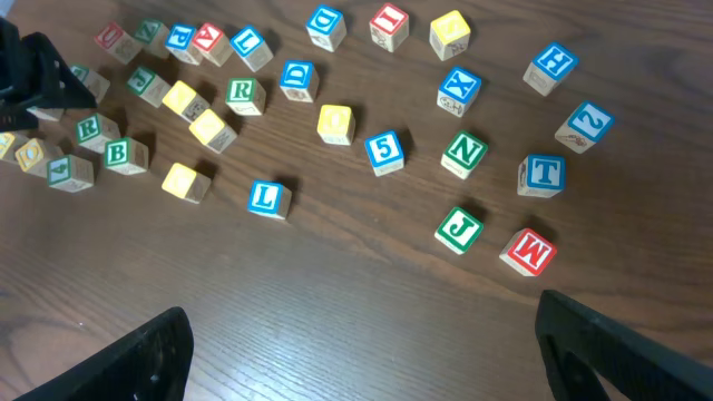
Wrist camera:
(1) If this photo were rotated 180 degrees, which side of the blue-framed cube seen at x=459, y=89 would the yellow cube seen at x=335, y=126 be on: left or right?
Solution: Right
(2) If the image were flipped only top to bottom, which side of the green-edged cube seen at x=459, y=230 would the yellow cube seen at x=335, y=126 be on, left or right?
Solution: Left
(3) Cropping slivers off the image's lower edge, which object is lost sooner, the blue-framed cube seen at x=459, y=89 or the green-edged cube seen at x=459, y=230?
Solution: The green-edged cube
